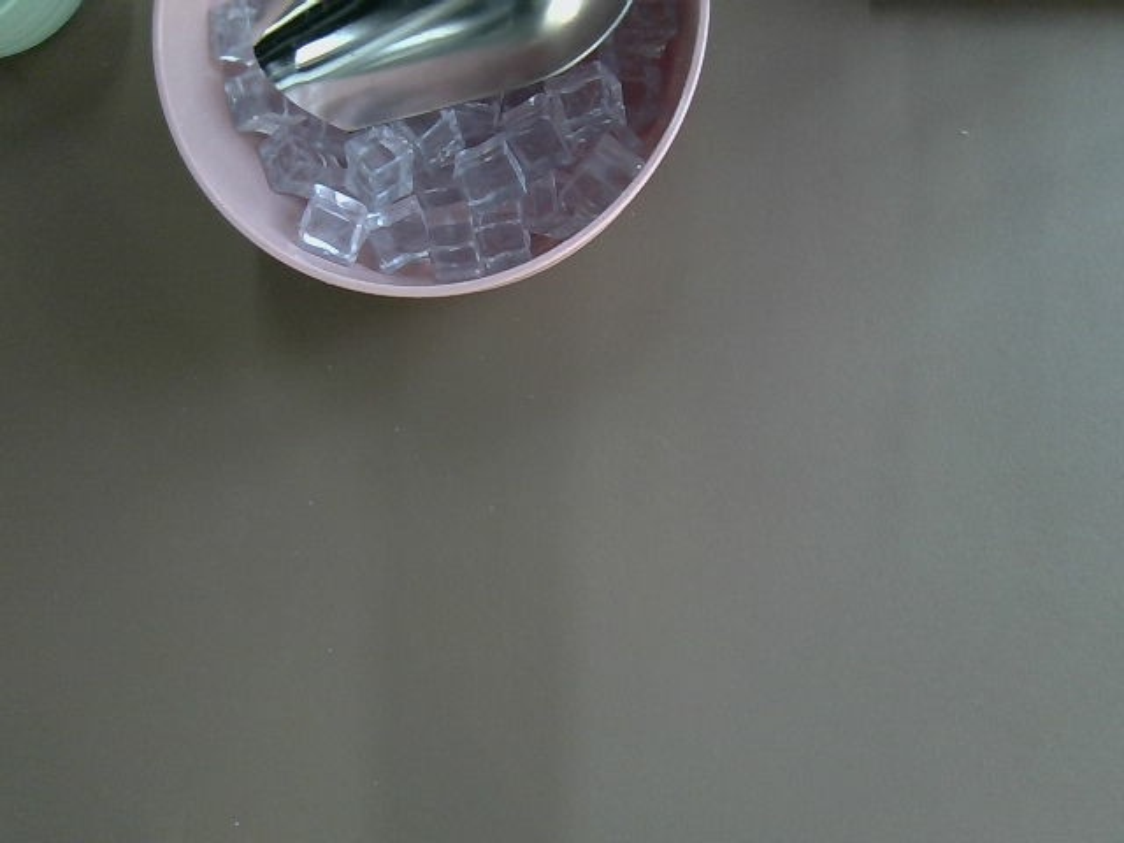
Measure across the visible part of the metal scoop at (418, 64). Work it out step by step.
Real span ≈ 12.7 cm
Edges: (260, 64), (573, 64)
Apparent span = 573 - 260 = 313 px
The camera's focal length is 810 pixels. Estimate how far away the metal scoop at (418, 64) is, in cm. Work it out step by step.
Depth = focal length * real span / apparent span = 810 * 12.7 / 313 = 32.9 cm
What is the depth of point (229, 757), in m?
0.390
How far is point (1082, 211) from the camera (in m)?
0.364
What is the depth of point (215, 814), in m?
0.389
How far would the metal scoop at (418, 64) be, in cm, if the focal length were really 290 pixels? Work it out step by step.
Depth = focal length * real span / apparent span = 290 * 12.7 / 313 = 11.8 cm
